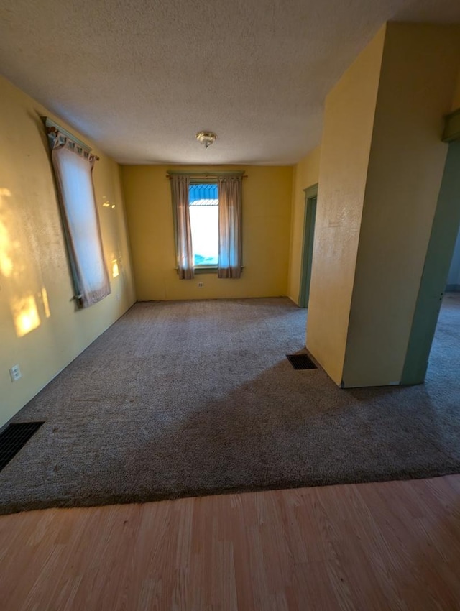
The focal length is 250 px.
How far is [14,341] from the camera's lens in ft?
6.26

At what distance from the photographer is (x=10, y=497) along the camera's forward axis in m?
1.30

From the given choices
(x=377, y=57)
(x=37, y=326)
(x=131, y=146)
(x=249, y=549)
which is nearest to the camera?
(x=249, y=549)

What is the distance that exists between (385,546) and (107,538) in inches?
48.9

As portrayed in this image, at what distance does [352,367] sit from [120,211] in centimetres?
416

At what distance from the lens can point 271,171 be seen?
4.49 m

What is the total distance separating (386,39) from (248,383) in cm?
256

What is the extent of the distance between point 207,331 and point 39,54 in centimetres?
287

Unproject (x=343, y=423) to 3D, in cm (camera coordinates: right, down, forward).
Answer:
(81, 85, 179)

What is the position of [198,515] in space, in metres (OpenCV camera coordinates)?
(-0.15, 1.04, 1.23)

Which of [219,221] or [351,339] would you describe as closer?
[351,339]

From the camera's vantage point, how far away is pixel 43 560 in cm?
106

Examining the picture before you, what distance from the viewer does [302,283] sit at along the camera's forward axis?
4320mm

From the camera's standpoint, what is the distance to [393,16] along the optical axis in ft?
4.69

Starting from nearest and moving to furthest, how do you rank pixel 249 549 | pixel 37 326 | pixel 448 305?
pixel 249 549, pixel 37 326, pixel 448 305

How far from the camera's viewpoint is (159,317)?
4.03m

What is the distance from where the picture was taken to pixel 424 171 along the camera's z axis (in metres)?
1.70

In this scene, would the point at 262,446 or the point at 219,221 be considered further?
the point at 219,221

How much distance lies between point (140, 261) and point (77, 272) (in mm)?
2089

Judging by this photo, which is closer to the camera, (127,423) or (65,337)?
(127,423)

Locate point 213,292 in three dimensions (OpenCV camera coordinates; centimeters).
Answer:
(-32, -27, 497)

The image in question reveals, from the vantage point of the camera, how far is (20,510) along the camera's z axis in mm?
1246

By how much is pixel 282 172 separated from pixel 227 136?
1.79 meters
